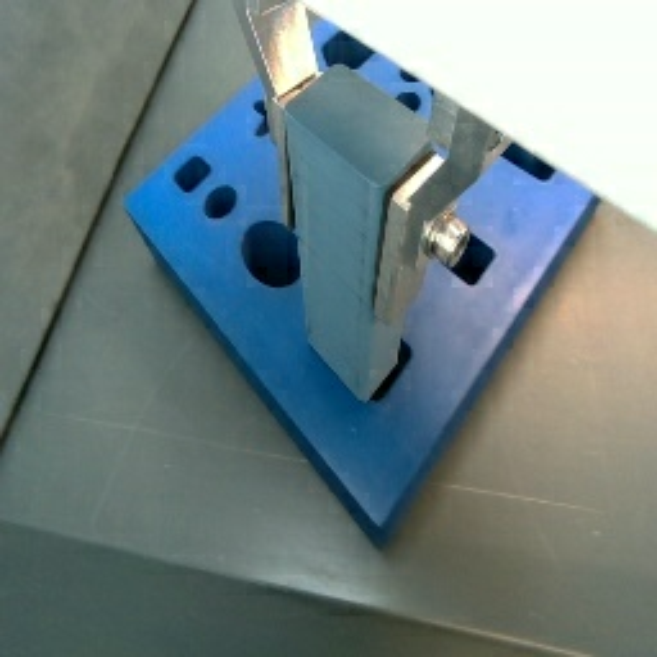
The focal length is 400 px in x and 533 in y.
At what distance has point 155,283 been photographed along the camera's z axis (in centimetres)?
30.7

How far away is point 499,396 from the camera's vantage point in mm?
236

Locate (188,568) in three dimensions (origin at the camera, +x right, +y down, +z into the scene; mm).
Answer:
(-73, 99, 222)

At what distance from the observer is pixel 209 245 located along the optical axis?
0.806 feet

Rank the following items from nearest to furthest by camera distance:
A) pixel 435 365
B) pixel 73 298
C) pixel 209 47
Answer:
pixel 435 365 → pixel 73 298 → pixel 209 47

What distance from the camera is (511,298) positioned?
203 mm

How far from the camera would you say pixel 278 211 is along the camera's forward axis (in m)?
0.25

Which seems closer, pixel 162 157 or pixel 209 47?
pixel 162 157

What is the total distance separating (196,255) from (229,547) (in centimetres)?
13.0

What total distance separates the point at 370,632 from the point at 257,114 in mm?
257

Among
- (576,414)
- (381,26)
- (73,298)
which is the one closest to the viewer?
(381,26)

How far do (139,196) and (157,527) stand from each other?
162 mm

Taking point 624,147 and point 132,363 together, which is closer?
point 624,147

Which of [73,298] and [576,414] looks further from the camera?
[73,298]

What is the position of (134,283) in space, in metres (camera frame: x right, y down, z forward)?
(-0.144, -0.028, 0.310)

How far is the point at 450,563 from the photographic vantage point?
0.20 m

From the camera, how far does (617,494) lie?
0.21 metres

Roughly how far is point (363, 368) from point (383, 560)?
8.9 cm

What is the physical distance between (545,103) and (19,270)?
1.131ft

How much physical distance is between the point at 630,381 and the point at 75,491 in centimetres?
33.6

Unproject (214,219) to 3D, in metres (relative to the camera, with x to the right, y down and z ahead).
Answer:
(-0.067, -0.053, 0.254)

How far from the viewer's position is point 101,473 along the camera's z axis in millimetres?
252

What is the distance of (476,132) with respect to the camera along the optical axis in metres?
0.10
